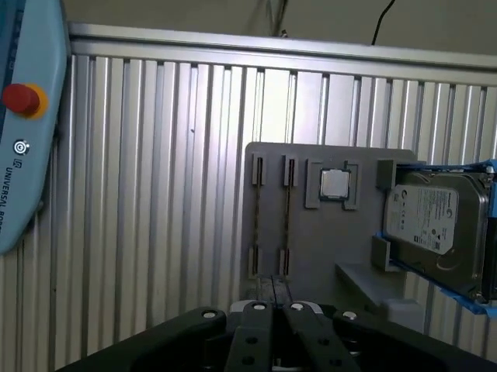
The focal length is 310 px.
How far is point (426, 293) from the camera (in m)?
0.390
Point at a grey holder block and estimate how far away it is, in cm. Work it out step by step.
Location: (380, 246)
Edges: (374, 236), (388, 271)
Apparent size = √((388 - 374)² + (271 - 236)²) = 38 px
Physical size ≈ 4.4 cm
Distance = focal length · physical size / apparent size = 310 · 4.4 / 38 = 35.9 cm
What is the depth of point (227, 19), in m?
0.423
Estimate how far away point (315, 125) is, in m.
0.370
